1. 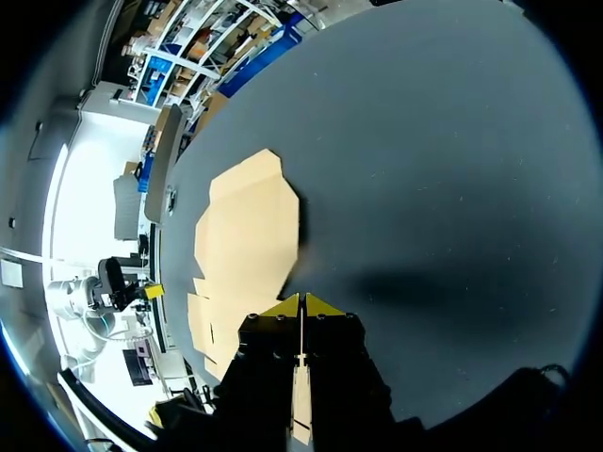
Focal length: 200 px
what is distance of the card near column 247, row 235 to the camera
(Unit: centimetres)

24.7 cm

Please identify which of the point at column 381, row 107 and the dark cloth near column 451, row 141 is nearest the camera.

The dark cloth near column 451, row 141

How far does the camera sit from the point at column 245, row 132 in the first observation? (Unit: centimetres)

29.5 cm

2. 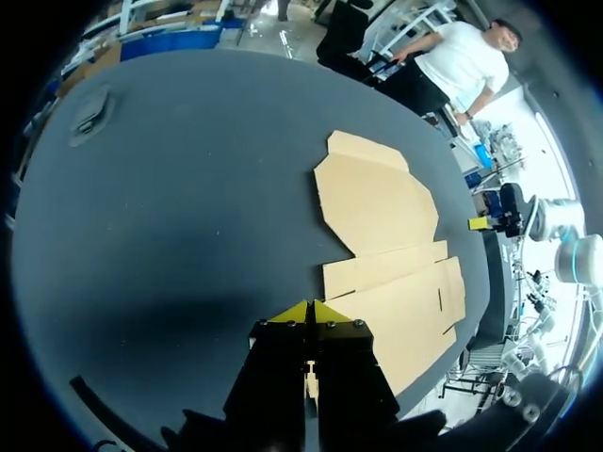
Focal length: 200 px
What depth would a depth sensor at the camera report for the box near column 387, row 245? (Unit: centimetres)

25.2 cm

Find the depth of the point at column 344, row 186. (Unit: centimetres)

24.3 cm

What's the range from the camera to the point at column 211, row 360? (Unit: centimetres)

12.8 cm

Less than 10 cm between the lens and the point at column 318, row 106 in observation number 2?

No

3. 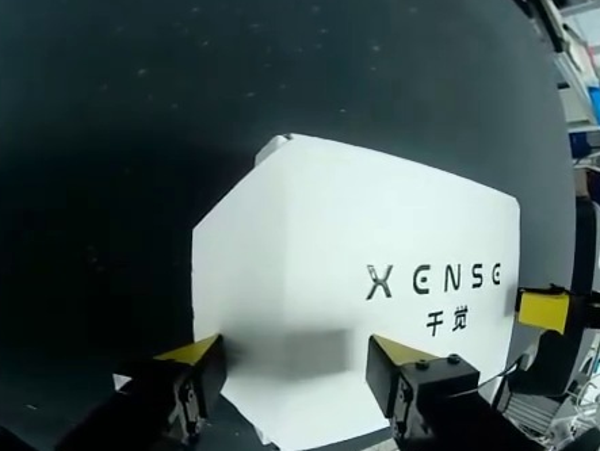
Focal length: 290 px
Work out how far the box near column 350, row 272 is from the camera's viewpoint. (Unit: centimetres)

12.0 cm

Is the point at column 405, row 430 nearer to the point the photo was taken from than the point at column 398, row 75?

Yes

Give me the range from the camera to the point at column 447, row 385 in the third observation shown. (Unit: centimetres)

6.6 cm

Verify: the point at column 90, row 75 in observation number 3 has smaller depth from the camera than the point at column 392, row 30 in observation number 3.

Yes

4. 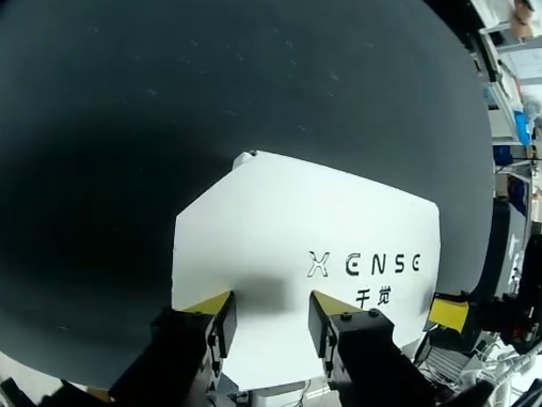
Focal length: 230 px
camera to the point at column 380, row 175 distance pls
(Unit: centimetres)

20.5 cm

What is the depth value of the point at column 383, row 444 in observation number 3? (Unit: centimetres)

117.9 cm

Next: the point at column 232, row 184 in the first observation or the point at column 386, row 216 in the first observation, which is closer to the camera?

The point at column 386, row 216 in the first observation

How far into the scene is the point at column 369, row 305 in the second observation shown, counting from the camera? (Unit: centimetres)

21.5 cm

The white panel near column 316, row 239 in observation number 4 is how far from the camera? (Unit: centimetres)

13.5 cm

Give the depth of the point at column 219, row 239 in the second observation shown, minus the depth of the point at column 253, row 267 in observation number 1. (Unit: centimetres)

-7.1 cm

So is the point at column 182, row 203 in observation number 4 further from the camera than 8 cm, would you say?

Yes

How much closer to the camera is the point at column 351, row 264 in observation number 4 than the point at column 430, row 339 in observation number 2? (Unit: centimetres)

11.2 cm

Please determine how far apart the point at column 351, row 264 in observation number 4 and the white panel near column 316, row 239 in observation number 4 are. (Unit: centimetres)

3.5 cm

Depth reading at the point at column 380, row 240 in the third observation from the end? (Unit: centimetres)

24.8 cm

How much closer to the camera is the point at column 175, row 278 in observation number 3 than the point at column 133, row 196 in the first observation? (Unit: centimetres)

190.0 cm

